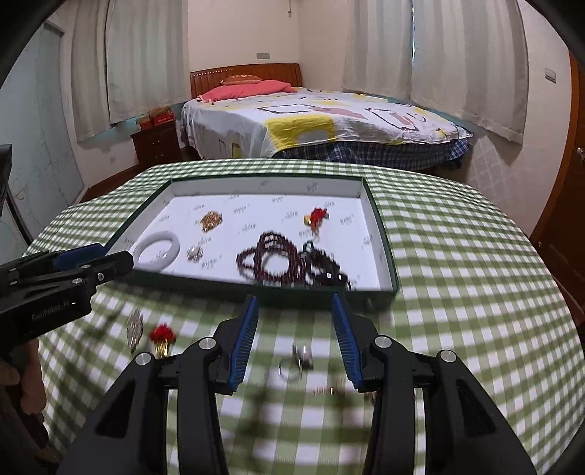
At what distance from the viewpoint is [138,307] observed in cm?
18.9

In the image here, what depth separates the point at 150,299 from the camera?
0.198 metres

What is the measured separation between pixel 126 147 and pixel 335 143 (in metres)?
2.409

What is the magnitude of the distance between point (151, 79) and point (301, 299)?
2592mm

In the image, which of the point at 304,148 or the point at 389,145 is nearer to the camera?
the point at 304,148

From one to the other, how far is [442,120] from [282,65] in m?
2.104

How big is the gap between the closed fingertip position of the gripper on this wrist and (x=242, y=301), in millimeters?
82

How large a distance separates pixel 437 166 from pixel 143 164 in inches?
96.42

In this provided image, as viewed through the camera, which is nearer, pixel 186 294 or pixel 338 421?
pixel 338 421

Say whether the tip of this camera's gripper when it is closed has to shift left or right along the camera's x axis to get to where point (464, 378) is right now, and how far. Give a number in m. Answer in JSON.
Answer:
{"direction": "right", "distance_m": 0.054}

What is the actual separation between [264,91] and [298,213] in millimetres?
2063

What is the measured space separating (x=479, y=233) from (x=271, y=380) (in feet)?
1.189

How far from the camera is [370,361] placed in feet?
0.214

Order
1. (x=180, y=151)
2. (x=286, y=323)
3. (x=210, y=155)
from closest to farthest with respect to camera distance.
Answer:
1. (x=286, y=323)
2. (x=210, y=155)
3. (x=180, y=151)

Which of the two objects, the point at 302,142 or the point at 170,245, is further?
the point at 302,142

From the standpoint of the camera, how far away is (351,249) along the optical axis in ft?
0.818

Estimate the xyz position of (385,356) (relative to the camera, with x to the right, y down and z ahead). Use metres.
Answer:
(0.030, 0.038, 0.065)

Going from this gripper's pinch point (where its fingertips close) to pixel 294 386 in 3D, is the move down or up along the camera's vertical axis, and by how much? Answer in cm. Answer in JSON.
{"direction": "down", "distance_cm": 6.8}

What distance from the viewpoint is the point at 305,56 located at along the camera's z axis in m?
2.071

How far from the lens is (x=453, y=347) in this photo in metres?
0.150

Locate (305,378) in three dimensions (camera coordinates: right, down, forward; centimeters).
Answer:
(0.8, 10.0, 14.6)

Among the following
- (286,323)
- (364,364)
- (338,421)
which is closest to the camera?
(364,364)

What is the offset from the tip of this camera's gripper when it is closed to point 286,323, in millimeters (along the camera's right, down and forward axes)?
(-9, 31, 54)

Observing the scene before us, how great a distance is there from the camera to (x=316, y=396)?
0.443 feet

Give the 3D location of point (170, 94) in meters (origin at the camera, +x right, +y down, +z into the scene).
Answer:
(-1.290, -1.552, 1.664)

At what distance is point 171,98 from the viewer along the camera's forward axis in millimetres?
1692

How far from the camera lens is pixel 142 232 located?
28.6 cm
